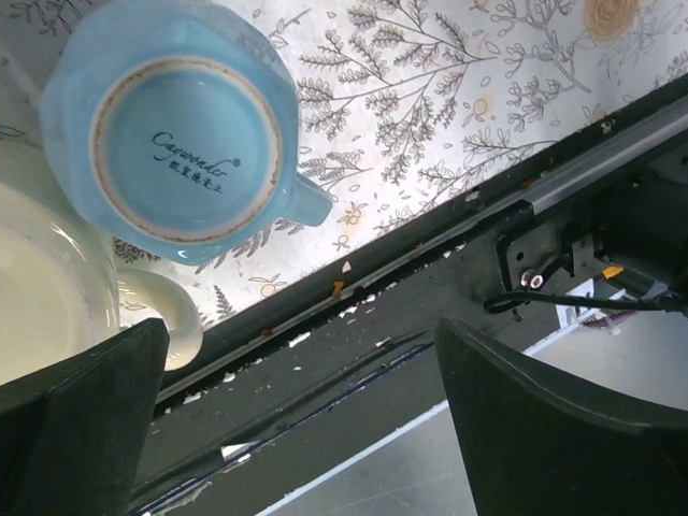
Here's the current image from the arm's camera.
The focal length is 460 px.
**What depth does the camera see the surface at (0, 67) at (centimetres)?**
About 17.6 centimetres.

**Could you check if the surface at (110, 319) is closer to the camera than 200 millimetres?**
Yes.

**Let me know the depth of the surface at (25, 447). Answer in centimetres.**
The depth is 7.0 centimetres.

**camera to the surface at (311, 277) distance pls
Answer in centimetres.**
Estimated at 27.5 centimetres.

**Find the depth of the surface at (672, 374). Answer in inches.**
Around 18.2 inches.

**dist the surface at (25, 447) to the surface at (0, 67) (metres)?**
Straight line: 0.175 metres.

